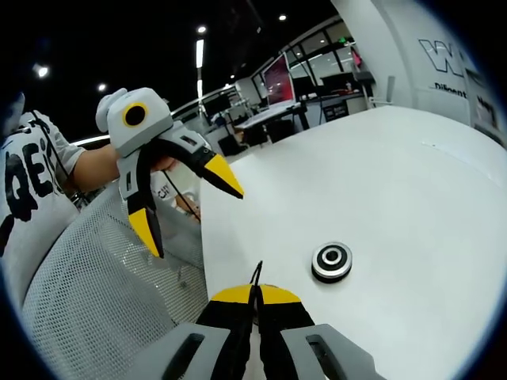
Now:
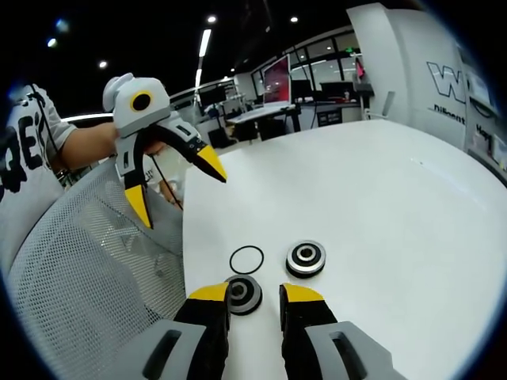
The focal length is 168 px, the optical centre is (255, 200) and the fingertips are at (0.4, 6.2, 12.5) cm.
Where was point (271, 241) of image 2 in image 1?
[293, 248]
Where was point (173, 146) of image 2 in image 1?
[180, 159]
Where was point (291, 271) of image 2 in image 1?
[317, 276]
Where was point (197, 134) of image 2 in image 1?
[205, 144]
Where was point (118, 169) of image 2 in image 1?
[121, 192]
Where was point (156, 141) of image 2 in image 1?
[164, 155]
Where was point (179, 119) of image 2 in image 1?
[183, 129]
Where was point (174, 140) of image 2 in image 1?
[180, 153]
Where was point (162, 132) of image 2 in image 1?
[167, 146]
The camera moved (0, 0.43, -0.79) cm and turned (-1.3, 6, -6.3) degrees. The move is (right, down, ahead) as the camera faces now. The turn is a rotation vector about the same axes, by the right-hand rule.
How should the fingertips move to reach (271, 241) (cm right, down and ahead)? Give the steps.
In image 1: (293, 248)
Lens distortion: small
With the camera's turn undone = (293, 248) rotated by (1.3, -6, 6.3) degrees = (270, 246)
Parallax in y = 246 - 241 = 5 px, too small to triangulate
Depth: about 21.0 cm
Right of the camera: about 2.0 cm
Down from the camera: about 5.3 cm
Offset = (right, down, depth) - fingertips = (2.0, 5.3, 21.0) - (0.4, 6.2, 12.5) = (1.6, -0.9, 8.5) cm
Between the fingers? no
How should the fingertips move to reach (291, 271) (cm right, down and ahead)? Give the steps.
In image 1: (317, 276)
Lens distortion: too large to triangulate
Depth: about 16.0 cm
Right of the camera: about 3.7 cm
Down from the camera: about 7.3 cm
Offset = (right, down, depth) - fingertips = (3.7, 7.3, 16.0) - (0.4, 6.2, 12.5) = (3.3, 1.1, 3.5) cm
Between the fingers? no
